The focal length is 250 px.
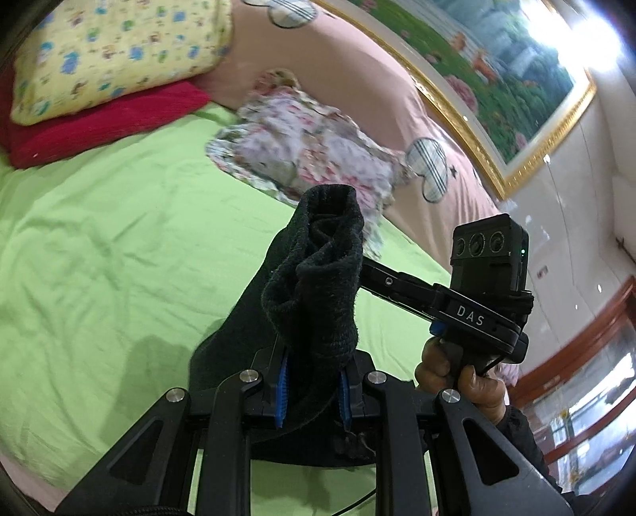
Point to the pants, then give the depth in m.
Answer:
(318, 286), 0.076 m

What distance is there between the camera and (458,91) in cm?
61.8

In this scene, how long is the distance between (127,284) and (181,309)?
67mm

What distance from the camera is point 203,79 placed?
1.517 ft

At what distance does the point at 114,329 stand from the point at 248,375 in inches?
7.57

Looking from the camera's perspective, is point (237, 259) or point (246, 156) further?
point (246, 156)

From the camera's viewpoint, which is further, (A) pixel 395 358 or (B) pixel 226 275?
(A) pixel 395 358

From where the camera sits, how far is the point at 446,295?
0.438 ft

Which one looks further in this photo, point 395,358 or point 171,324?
point 395,358

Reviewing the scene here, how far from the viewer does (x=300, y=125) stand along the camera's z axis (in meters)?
0.491

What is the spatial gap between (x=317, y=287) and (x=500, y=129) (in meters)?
1.122

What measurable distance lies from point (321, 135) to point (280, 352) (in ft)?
1.739

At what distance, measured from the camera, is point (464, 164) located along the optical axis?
746mm

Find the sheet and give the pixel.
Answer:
(99,238)

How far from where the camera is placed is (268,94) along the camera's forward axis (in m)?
0.500

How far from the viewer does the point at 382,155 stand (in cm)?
56.2

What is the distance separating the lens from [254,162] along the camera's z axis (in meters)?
0.485

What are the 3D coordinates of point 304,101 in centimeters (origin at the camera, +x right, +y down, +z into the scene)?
(-2.2, -39.1, 49.1)

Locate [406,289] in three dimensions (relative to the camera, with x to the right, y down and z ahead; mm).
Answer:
(57, 14, 143)
